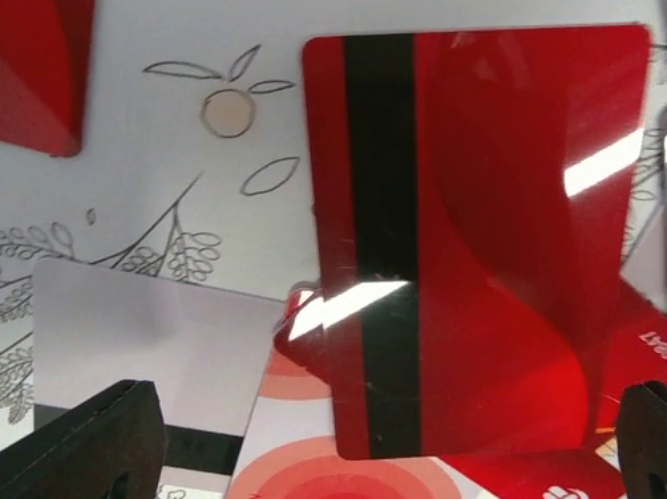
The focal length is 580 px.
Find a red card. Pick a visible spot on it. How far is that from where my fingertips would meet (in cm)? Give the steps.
Where the fingertips would meet: pixel (393, 411), depth ≈ 9.5 cm
Red card: pixel (476, 122), depth ≈ 9.4 cm
Ahead = object depth − fingertip depth = 9.4 − 9.5 = -0.1 cm
Right of the fingertips ≈ 1.3 cm
Down from the fingertips ≈ -4.8 cm
Total distance = √(ahead² + right² + down²) = √((-0.1)² + 1.3² + (-4.8)²) = 5.0 cm
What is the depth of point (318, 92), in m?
0.09
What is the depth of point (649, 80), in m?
0.09
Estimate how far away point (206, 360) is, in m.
0.11
